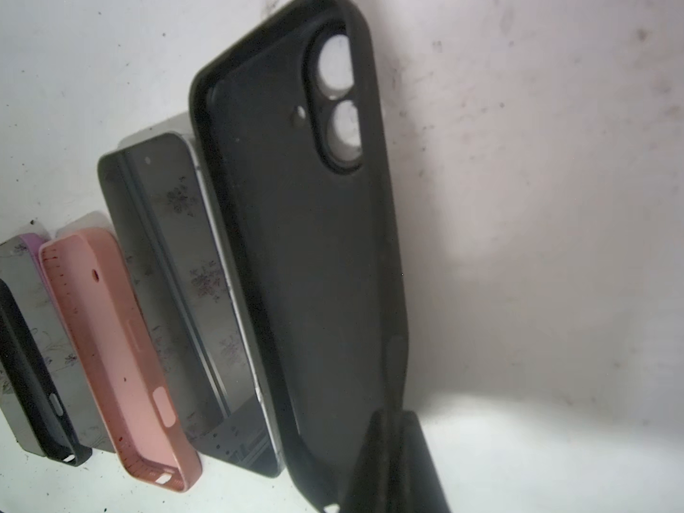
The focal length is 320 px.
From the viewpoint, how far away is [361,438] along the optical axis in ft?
0.390

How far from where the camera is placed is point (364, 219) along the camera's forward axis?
98mm

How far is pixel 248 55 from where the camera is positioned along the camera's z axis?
0.106 metres

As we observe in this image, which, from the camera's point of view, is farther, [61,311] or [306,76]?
[61,311]

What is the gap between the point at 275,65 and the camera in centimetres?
10.2

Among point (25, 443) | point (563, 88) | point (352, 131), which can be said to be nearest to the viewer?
point (563, 88)

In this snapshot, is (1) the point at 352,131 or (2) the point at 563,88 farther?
(1) the point at 352,131

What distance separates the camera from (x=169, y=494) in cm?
24.1

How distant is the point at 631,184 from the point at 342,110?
7.7cm

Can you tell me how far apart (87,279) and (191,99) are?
145 millimetres

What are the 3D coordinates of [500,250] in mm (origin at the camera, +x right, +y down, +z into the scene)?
(44, -2, 83)

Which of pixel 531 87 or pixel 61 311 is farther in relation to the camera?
pixel 61 311

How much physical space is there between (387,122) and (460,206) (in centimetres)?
3.1

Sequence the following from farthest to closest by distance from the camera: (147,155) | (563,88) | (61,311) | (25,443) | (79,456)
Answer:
(25,443) > (79,456) > (61,311) > (147,155) > (563,88)

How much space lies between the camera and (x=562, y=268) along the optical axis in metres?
0.076

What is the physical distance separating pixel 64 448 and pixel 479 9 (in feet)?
1.331

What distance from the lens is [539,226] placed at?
0.251 feet

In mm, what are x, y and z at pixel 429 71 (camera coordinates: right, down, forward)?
(23, -46, 81)

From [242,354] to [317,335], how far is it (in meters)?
0.048

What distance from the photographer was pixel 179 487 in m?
0.213

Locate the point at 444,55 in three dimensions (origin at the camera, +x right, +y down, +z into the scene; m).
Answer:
(0.027, -0.049, 0.078)

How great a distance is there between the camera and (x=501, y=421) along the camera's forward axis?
3.84 inches

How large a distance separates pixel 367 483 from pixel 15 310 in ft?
1.069
